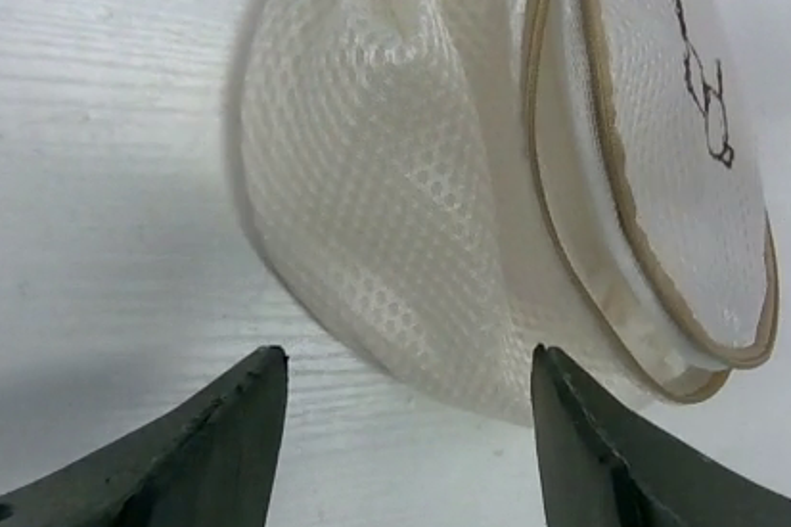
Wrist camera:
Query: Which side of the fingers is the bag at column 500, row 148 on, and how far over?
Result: right: 1.8 centimetres
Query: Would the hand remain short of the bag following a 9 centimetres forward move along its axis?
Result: no
